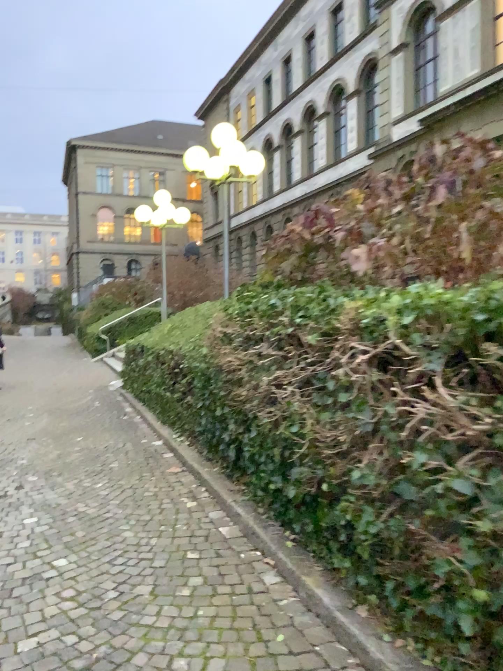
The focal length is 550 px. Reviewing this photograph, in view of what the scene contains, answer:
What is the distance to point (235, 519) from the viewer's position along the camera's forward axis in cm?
374

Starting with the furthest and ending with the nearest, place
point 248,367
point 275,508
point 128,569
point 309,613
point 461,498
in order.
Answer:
point 248,367 > point 275,508 > point 128,569 > point 309,613 > point 461,498

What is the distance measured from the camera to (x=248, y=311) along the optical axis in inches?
165

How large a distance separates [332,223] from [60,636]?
2908mm

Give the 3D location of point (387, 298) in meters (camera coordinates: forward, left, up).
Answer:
(2.62, -0.65, 0.14)

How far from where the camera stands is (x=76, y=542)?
138 inches

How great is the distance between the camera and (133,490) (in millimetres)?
4488

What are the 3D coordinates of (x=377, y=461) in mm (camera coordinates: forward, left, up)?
(2490, -570, -598)

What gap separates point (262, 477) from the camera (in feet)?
12.1

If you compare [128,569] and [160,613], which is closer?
[160,613]

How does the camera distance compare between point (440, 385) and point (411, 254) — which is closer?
point (440, 385)

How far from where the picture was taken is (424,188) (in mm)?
3545

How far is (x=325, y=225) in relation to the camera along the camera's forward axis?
3.92 meters

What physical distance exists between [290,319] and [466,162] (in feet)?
5.08

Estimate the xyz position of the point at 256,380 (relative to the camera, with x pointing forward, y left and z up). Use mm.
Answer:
(4004, -46, -375)

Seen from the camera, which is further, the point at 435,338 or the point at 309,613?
the point at 309,613

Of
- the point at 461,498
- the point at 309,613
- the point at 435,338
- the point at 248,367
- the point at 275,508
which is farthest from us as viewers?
the point at 248,367

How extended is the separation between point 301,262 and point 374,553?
7.97 ft

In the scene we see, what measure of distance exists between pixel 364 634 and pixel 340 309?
5.08 ft

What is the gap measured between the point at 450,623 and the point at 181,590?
1420mm

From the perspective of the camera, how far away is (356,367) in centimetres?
261

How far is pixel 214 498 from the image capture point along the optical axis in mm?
4207

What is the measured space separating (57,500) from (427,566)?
310 cm
